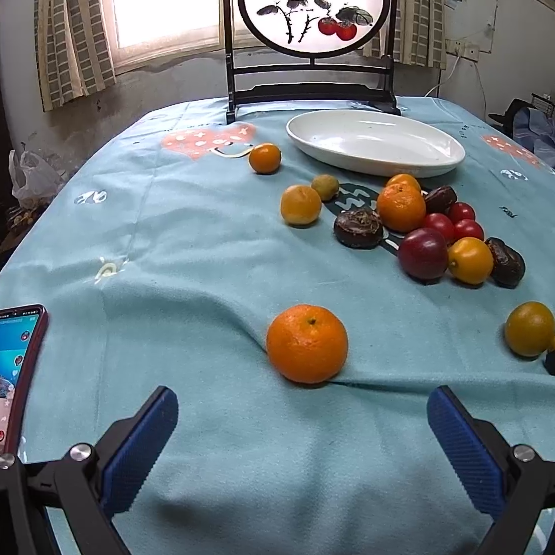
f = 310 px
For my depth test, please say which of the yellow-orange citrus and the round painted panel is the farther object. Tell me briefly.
That's the round painted panel.
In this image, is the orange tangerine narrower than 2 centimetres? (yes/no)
no
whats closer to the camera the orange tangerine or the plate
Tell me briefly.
The orange tangerine.
